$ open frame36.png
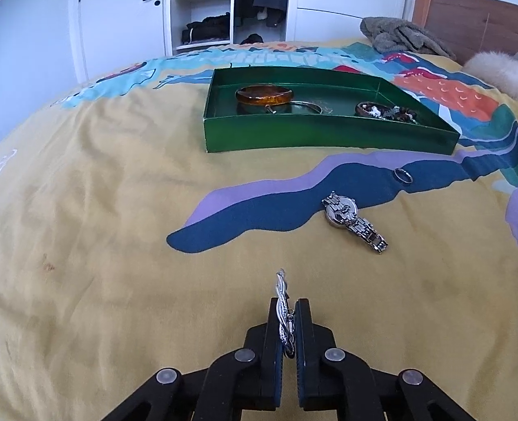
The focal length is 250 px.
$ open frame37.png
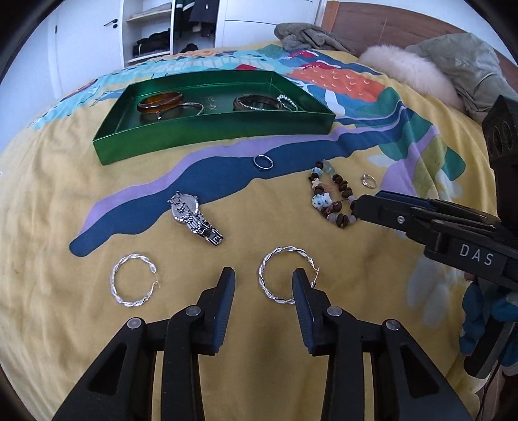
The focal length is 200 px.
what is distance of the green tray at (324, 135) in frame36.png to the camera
22.7 centimetres
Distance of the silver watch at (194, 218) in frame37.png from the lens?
14.1 centimetres
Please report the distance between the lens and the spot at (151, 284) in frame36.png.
13.6 centimetres
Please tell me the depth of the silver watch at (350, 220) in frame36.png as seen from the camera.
15.8 centimetres
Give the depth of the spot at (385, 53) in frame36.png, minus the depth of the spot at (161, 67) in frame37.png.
23.2 centimetres
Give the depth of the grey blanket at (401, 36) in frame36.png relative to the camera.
61.1 centimetres
